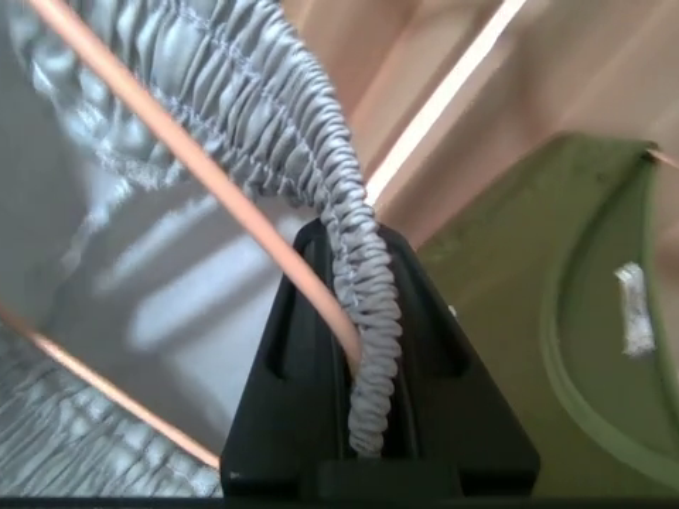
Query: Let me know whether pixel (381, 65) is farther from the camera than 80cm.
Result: No
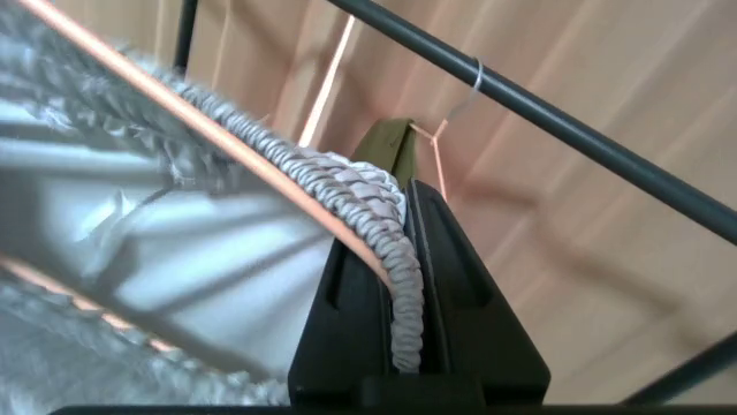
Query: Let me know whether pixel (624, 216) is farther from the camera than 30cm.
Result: Yes
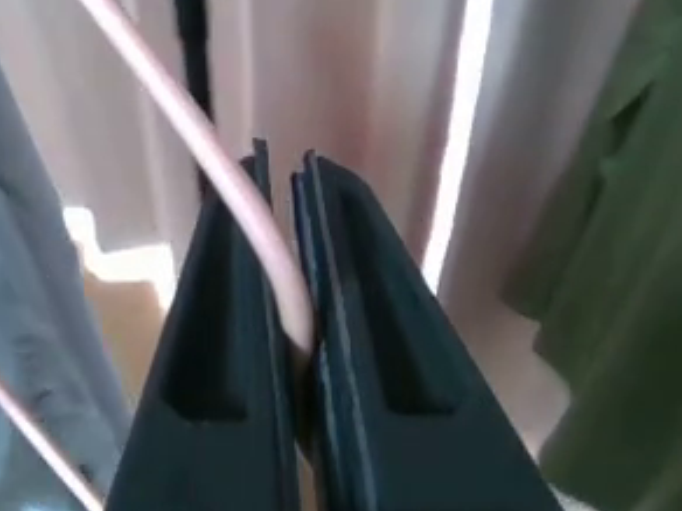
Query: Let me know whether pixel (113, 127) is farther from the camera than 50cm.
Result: Yes
